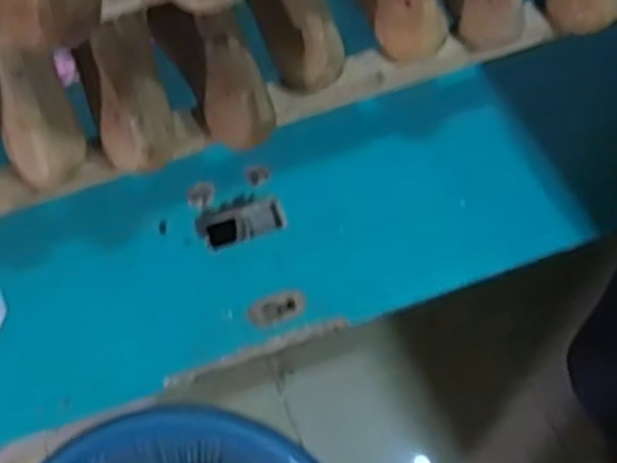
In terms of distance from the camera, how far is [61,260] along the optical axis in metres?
0.859

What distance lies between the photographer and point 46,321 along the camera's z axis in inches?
33.37

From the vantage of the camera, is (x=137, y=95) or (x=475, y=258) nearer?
(x=137, y=95)

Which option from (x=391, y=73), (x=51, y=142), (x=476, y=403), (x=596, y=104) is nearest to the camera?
(x=51, y=142)

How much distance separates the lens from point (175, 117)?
2.161 feet

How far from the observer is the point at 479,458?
150.2cm

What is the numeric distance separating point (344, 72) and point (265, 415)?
0.895m

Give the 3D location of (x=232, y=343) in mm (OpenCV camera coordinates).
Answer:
(-81, 115, 863)

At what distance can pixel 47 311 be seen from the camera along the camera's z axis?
0.849 m

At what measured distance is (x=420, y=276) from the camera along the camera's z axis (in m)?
0.915

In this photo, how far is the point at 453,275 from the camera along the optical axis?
3.006 feet

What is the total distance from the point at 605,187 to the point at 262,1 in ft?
1.594

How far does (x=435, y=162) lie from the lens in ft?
3.051

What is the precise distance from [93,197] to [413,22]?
40.2cm

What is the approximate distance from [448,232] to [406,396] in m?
0.631

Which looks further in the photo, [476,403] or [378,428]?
[476,403]

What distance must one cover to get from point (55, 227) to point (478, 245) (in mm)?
453

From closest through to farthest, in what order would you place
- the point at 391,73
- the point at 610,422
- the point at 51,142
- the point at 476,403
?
the point at 51,142 < the point at 391,73 < the point at 610,422 < the point at 476,403

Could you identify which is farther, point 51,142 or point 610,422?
point 610,422

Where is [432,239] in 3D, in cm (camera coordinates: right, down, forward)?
(13.1, 0.7, 92.2)

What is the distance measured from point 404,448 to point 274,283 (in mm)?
682

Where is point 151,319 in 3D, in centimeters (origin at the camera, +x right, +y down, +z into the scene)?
(-16.6, 9.2, 86.4)

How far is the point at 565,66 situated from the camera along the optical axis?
890mm
